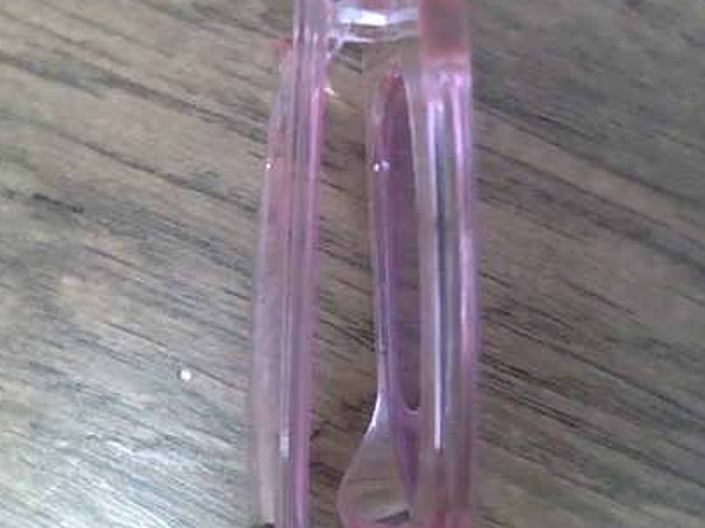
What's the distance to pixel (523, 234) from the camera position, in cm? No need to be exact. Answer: 10 cm.
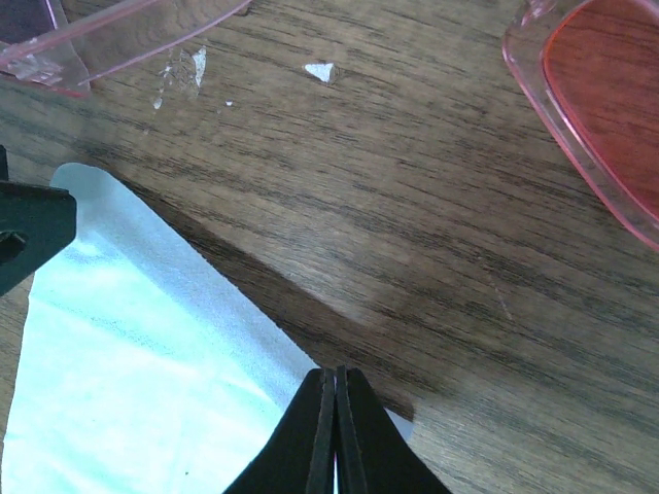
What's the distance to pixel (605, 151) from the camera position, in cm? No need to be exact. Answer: 10 cm.
